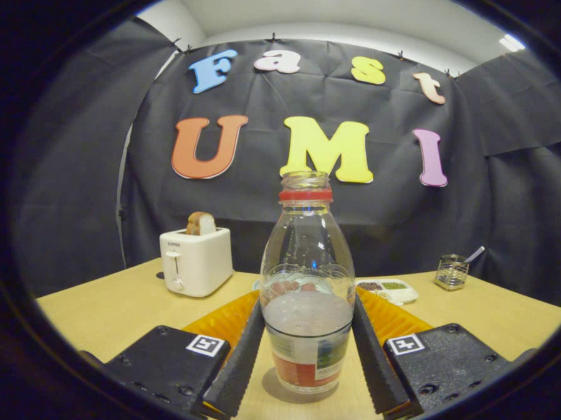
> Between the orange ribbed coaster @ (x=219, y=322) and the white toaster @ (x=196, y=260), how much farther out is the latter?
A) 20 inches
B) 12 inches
B
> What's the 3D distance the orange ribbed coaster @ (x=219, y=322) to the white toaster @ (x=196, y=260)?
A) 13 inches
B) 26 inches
A
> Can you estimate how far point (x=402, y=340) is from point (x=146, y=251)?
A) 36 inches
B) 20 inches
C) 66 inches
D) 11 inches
A
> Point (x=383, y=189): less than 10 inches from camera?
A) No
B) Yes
A
